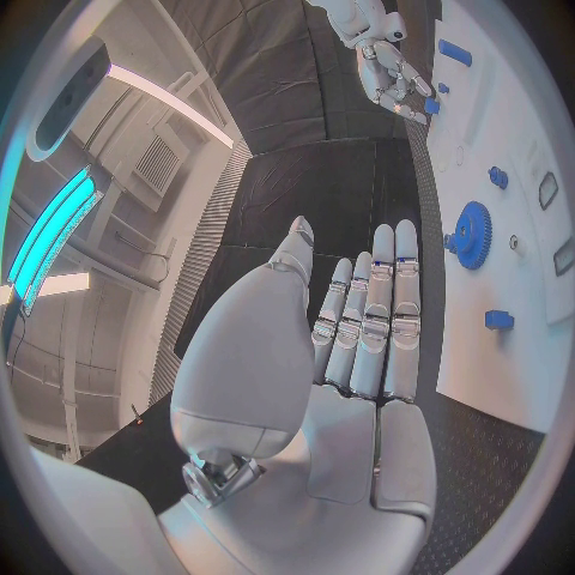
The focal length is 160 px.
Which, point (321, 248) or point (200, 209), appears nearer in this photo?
point (321, 248)

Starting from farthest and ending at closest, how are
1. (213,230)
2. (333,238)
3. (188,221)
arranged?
(188,221) → (213,230) → (333,238)

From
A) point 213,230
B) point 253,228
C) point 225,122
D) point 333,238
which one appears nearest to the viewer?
point 333,238

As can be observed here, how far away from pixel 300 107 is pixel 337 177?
0.530m

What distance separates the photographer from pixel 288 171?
1.024 metres

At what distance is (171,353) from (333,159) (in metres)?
1.761

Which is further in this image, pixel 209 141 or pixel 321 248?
pixel 209 141

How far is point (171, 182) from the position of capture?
1824 millimetres

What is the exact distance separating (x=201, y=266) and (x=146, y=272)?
49.84 inches

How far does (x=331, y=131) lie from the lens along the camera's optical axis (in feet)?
3.105

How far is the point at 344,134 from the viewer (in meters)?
0.938

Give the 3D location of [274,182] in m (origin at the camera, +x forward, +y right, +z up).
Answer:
(1.041, -0.106, 0.599)

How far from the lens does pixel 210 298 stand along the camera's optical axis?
1054mm

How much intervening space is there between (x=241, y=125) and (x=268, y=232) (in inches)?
33.60

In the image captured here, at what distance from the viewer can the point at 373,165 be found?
2.628ft

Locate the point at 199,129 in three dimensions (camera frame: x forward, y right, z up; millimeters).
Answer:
(1743, -1337, 1889)

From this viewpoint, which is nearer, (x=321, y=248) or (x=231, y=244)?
(x=321, y=248)

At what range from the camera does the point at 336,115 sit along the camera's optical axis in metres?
0.855

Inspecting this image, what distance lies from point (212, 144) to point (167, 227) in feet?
3.706

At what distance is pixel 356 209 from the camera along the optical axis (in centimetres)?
78.2

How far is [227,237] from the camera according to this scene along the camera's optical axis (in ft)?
3.679

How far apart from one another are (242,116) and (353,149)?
88.3 centimetres

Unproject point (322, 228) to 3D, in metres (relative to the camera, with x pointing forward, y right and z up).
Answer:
(0.836, 0.175, 0.264)
